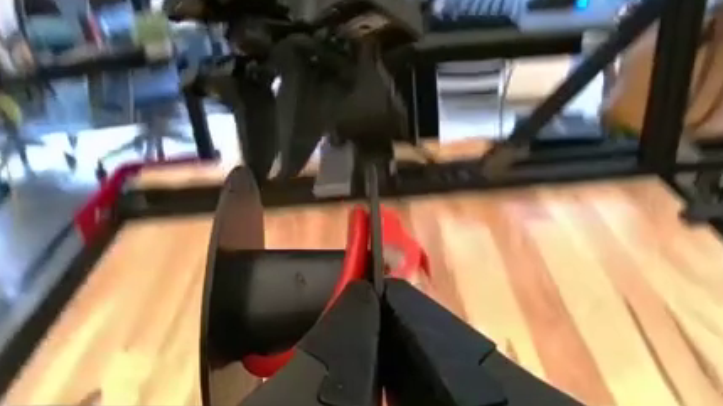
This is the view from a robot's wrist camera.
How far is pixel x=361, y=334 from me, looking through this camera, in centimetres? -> 7.8 cm.
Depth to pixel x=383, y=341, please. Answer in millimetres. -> 89 mm.
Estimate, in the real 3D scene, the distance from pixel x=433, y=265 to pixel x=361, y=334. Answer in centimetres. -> 53.4 cm.
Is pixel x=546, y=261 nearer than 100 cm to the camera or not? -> Yes.
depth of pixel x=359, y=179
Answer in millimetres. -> 773 mm.
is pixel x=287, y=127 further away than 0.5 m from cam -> No.
